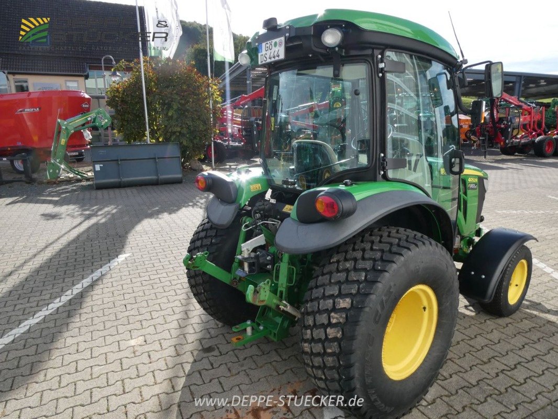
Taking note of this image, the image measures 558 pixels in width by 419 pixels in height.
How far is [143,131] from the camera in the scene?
12312 millimetres

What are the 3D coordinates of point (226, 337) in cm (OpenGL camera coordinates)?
(-41, -102, -313)

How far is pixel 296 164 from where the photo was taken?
110 inches

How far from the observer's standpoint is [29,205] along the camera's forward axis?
805 cm

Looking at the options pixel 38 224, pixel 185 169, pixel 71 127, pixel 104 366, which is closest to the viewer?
pixel 104 366

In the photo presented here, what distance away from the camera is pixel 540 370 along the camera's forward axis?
8.80ft

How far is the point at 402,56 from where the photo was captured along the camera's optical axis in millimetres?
2459

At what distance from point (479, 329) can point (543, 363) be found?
1.65 feet

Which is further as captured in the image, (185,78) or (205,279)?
(185,78)

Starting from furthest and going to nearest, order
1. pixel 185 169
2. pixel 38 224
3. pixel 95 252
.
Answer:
pixel 185 169 > pixel 38 224 > pixel 95 252

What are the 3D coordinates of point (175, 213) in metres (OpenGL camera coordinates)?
(-1.95, -0.07, -7.40)

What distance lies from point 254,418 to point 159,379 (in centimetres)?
75

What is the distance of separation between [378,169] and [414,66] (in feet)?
2.53

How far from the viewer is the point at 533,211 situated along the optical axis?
7.42m

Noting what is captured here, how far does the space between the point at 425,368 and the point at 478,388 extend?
49 centimetres

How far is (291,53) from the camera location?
8.24ft

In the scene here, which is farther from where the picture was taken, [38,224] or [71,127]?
[71,127]

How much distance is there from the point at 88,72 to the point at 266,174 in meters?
24.6

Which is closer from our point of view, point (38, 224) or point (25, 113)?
point (38, 224)

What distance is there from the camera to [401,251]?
6.76ft

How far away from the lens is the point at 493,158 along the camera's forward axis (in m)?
16.7

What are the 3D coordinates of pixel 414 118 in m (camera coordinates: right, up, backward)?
(0.91, 0.61, -2.66)

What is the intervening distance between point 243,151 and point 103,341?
12.8 m
